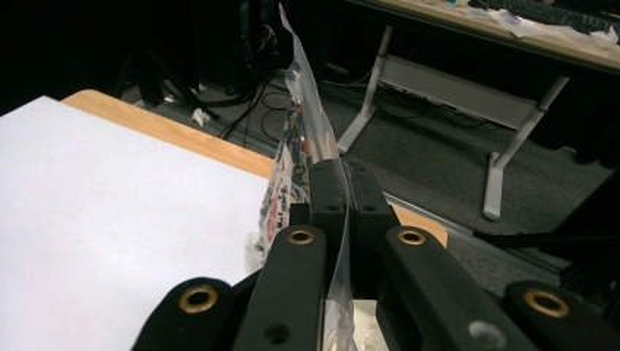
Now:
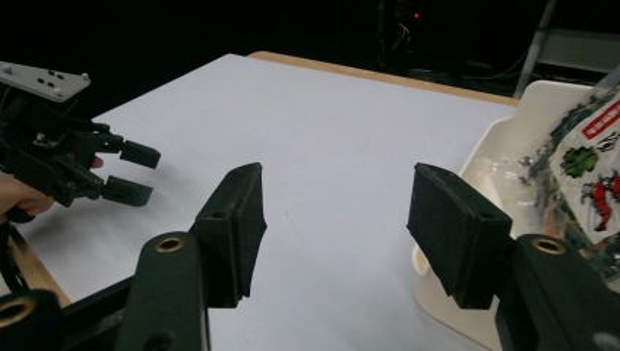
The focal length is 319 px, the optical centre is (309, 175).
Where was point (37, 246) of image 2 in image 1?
out of view
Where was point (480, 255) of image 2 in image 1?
on the gripper
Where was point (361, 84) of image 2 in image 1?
[193, 161]
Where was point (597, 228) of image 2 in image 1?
out of view
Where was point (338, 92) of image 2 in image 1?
[168, 174]
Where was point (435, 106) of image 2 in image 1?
[256, 195]
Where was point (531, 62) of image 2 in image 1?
[374, 81]
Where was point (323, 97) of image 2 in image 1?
[151, 180]
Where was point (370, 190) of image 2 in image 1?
hidden
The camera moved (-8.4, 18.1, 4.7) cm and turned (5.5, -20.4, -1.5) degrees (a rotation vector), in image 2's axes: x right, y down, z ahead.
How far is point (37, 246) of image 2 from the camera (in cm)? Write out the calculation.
Match in image 1: out of view, so can't triangulate
Depth ≈ 33.5 cm
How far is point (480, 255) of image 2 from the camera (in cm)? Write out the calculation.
Match in image 1: it moves with the camera, so can't triangulate
Depth ≈ 7.3 cm
